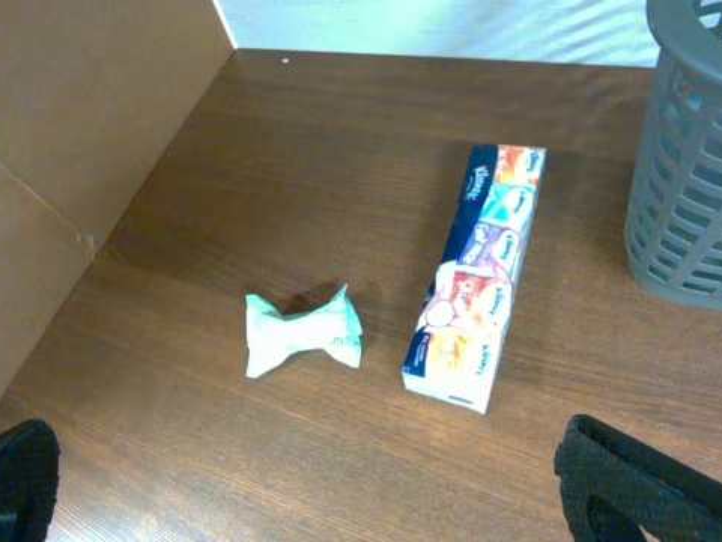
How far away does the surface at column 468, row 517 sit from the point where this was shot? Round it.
around 16 in
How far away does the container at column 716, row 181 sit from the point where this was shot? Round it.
around 12 in
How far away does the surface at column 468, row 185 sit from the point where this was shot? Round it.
around 20 in
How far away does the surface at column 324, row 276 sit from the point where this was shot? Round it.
around 22 in
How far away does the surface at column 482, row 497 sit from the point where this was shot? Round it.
around 16 in
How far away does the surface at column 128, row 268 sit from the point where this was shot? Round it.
around 24 in
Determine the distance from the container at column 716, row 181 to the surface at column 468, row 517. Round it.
around 12 in
